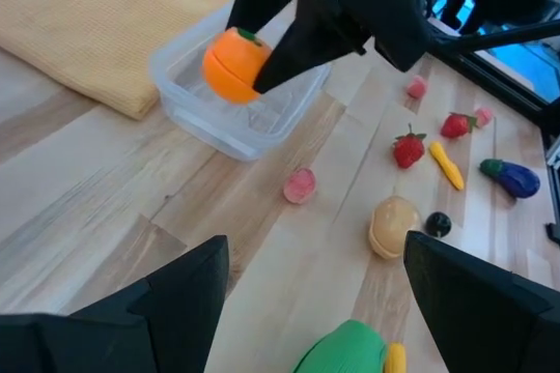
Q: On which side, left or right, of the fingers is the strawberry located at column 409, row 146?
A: Right.
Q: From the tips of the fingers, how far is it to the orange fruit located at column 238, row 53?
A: About 0.173 metres.
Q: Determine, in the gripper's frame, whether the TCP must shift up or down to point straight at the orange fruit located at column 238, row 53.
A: Up.
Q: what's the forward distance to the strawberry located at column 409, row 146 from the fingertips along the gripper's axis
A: About 0.269 metres.
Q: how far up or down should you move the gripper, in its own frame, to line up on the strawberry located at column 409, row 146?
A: Down: 0.026 metres.
